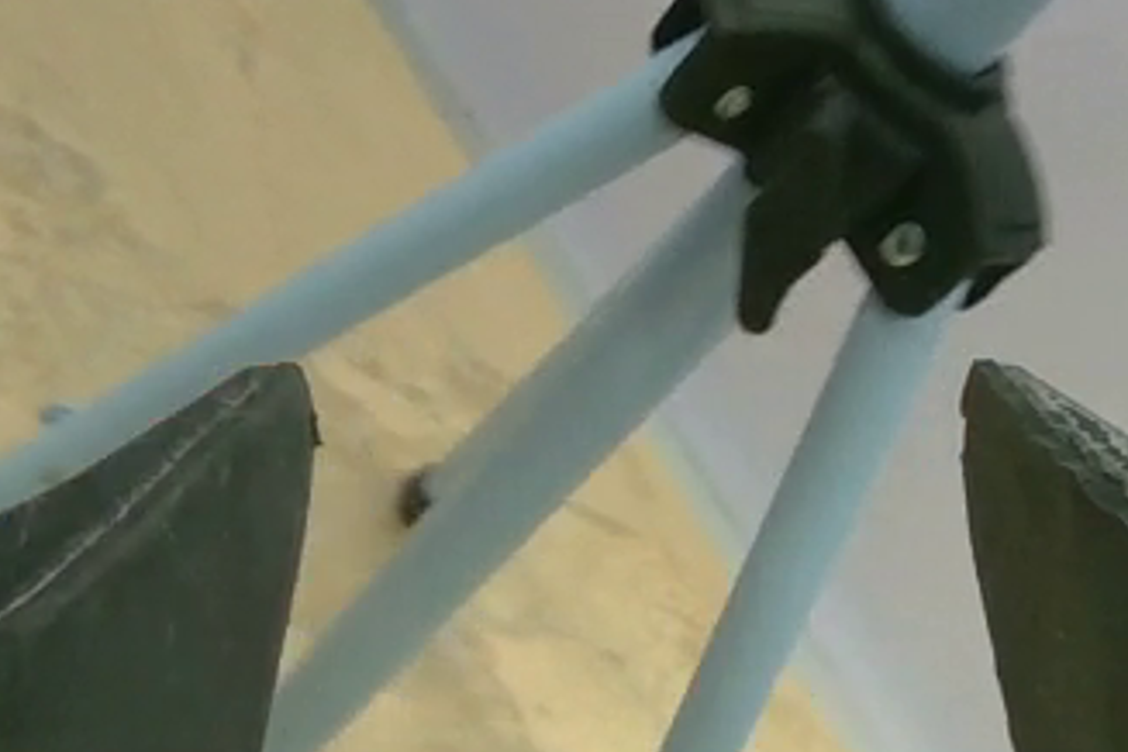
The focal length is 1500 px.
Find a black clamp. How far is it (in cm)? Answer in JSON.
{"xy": [877, 136], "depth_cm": 20.3}
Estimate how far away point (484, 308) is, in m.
0.587
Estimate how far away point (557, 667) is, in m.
0.495
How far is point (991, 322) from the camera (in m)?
0.529
